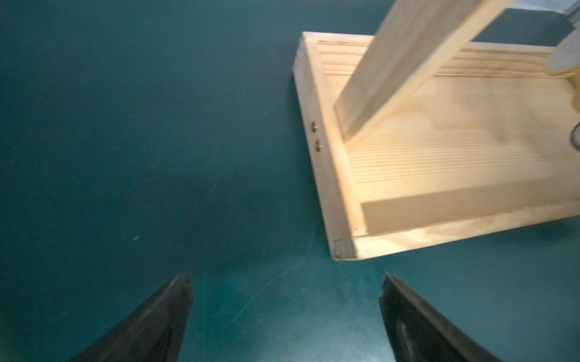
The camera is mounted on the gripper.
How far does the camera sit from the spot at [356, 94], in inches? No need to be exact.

7 in

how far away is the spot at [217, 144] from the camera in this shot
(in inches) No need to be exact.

9 in

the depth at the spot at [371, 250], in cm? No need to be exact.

16 cm

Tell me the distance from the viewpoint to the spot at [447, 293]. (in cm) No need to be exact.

21 cm

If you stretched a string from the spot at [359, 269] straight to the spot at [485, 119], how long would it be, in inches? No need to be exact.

12 in

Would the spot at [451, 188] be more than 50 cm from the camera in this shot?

no

